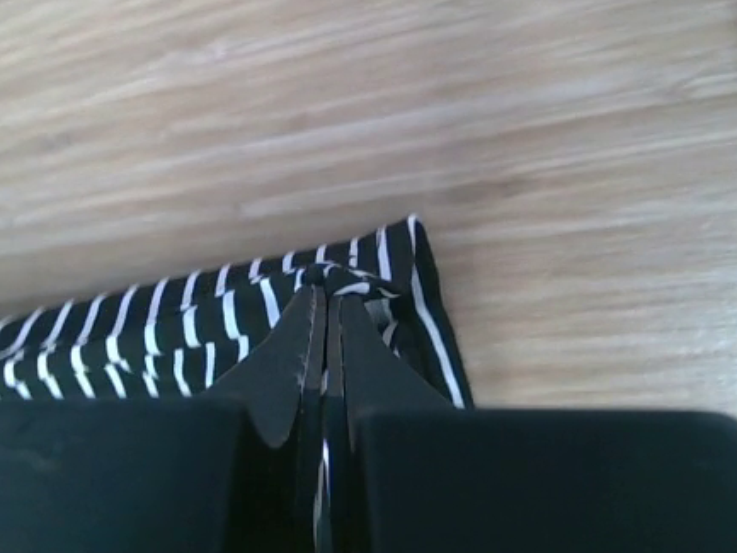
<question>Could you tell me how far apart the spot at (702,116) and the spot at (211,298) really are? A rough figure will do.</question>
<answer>14 centimeters</answer>
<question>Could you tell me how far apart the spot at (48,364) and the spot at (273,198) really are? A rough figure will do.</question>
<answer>9 centimeters</answer>
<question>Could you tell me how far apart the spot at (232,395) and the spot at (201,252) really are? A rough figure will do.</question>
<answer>13 centimeters</answer>
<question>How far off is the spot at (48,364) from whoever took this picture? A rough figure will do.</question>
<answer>22 centimeters</answer>
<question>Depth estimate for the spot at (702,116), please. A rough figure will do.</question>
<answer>16 centimeters</answer>
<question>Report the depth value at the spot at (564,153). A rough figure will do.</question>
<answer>17 centimeters</answer>
